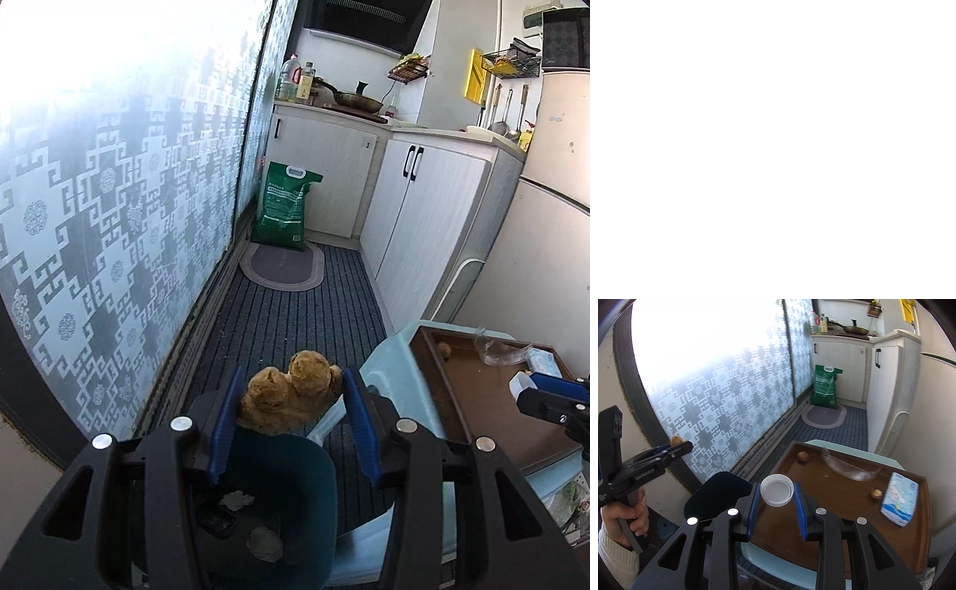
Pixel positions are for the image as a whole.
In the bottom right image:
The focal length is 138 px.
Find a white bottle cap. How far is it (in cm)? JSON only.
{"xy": [777, 490], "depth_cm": 12.1}
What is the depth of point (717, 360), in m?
0.387
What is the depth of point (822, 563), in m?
0.042
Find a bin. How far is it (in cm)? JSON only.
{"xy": [716, 491], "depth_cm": 44.6}
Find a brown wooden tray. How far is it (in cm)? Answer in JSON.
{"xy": [844, 511], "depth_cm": 15.1}
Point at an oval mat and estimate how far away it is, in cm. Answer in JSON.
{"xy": [824, 415], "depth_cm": 114.2}
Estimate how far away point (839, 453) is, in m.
0.209
